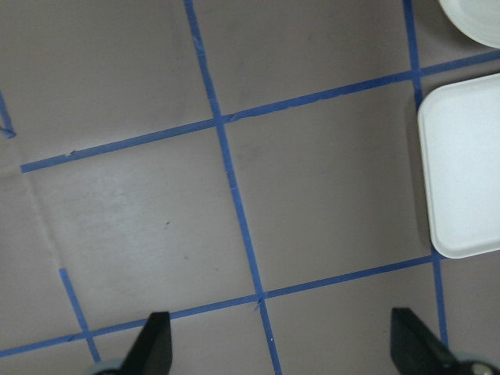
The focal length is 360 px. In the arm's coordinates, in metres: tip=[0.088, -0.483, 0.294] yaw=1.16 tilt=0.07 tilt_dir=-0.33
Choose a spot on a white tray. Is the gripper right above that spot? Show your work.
White tray: pixel (458, 115)
Spot straight below the gripper: (260, 191)
Offset right in the picture ~ 0.240 m
Offset up in the picture ~ 0.087 m
Picture right, in the arm's axes = (cos(yaw), sin(yaw)) = (cos(1.16), sin(1.16)) = (0.399, 0.917)
Picture up, in the arm's axes = (-sin(yaw), cos(yaw)) = (-0.917, 0.399)
Move = offset right * picture right + offset up * picture up = 0.240 * (0.399, 0.917) + 0.087 * (-0.917, 0.399) = (0.016, 0.255) m
Goal = tip + move = (0.088, -0.483) + (0.016, 0.255) = (0.104, -0.228) m
Length of the move = sqrt(0.016**2 + 0.255**2) = 0.256 m
Lined up (within 0.02 m)? 0.256 >= 0.02, so no
